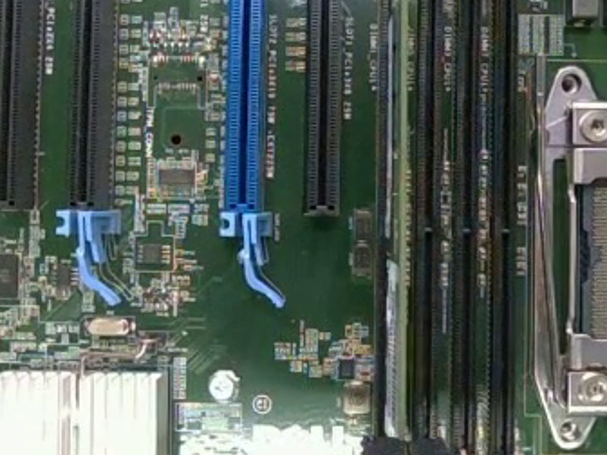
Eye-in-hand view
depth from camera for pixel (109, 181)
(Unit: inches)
7.8 inches.
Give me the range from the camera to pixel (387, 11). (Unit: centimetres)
19.3 centimetres.
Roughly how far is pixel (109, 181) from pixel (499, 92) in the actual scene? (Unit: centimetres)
10.9 centimetres.
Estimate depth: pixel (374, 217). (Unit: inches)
7.7 inches.
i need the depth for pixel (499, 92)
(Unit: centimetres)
19.0 centimetres.
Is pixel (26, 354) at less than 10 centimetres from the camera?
No.
